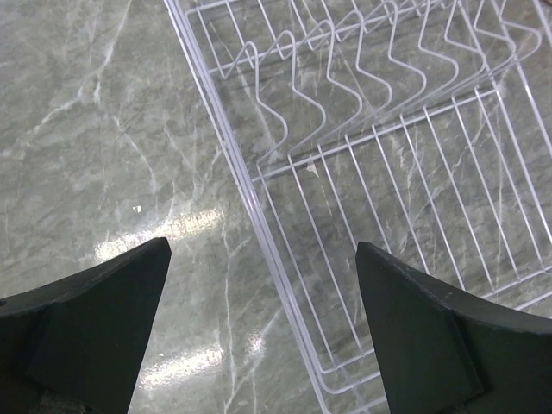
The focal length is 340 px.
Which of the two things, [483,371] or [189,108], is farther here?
[189,108]

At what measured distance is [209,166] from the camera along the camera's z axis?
336 millimetres

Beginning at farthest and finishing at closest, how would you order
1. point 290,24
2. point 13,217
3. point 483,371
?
point 290,24 > point 13,217 > point 483,371

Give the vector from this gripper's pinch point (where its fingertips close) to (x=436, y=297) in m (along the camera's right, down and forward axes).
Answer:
(0.047, 0.005, -0.065)

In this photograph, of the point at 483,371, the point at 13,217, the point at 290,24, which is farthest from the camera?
the point at 290,24

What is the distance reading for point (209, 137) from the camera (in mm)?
337

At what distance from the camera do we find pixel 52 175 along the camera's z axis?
0.320m

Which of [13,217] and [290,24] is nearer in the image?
[13,217]

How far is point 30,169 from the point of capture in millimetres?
318

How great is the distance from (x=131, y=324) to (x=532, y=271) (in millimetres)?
418

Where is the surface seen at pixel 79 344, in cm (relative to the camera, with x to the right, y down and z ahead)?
(-4.9, 3.4, 8.3)

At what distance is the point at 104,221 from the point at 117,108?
0.111 metres

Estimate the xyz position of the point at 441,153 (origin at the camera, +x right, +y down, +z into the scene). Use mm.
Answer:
(179, -59, 361)

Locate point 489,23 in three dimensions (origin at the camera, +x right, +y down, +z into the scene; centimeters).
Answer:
(24.1, -20.8, 37.5)

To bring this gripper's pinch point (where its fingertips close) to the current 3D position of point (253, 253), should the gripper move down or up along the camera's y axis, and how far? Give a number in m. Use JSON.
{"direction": "down", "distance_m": 0.026}

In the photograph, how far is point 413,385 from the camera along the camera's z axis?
0.089 meters

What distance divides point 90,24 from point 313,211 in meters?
0.289

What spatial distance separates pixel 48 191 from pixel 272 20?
0.281 meters

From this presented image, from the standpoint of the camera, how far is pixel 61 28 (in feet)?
1.074

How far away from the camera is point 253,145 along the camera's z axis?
342 millimetres

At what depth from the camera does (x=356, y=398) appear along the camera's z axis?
1.116ft

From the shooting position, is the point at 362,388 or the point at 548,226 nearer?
the point at 362,388

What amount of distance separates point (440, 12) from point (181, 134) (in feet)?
1.026

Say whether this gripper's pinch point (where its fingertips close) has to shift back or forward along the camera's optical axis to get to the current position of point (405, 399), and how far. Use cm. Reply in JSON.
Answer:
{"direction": "back", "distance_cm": 5.5}

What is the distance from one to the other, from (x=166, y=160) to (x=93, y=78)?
0.107 m

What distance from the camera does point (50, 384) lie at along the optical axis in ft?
0.241

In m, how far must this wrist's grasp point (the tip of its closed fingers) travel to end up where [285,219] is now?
0.193
